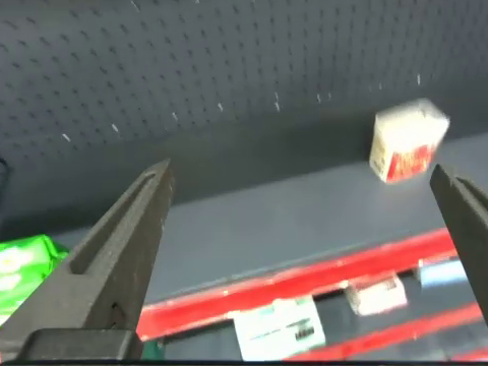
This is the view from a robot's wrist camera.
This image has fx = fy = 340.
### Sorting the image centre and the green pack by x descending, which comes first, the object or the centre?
the centre

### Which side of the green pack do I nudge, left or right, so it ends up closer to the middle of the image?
left

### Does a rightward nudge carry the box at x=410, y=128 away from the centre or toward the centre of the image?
away from the centre

